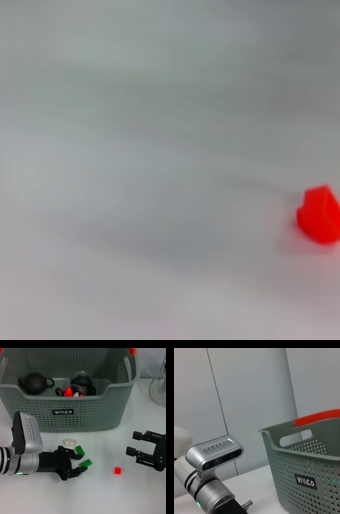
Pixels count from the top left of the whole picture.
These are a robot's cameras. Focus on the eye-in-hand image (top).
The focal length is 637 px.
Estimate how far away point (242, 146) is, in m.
0.295
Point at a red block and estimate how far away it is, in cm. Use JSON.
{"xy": [321, 215], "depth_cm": 24.1}
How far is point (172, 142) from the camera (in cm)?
29.8
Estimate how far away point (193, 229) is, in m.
0.251
